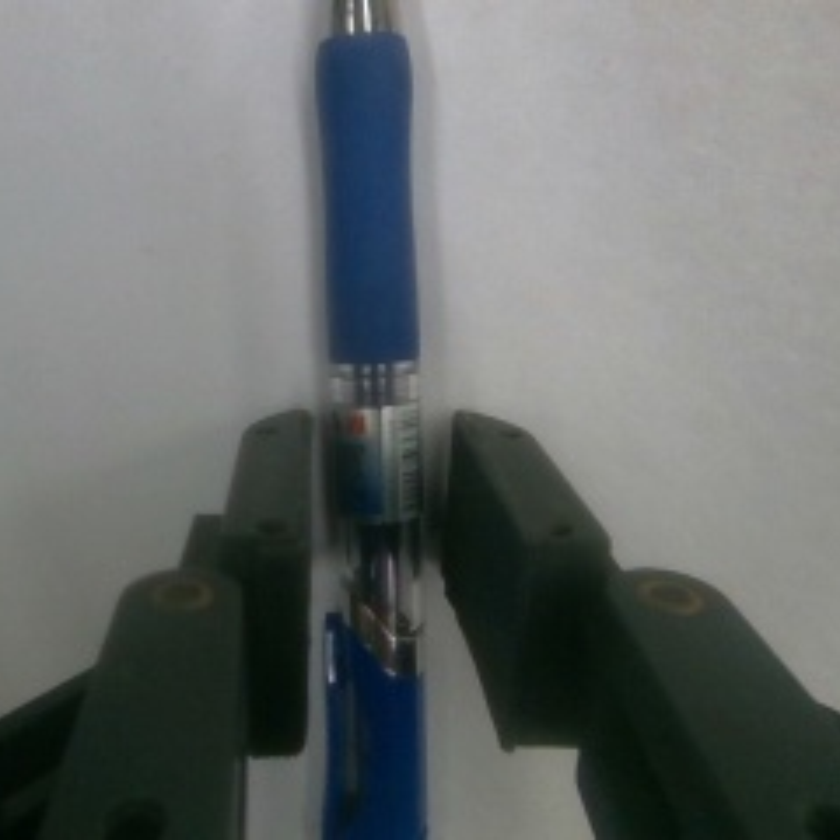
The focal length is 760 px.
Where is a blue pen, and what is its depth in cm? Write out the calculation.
Position in the image: (376, 687)
Opposite edges: (330, 420), (417, 419)
Apparent span = sqrt((417 - 330)^2 + (420 - 419)^2) = 87 px
Real span ≈ 1.1 cm
Distance from the camera = focal length * real span / apparent span = 760 * 1.1 / 87 = 9.6 cm
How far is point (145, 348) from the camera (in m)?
0.106
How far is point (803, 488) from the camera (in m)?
0.109
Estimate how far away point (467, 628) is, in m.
0.086
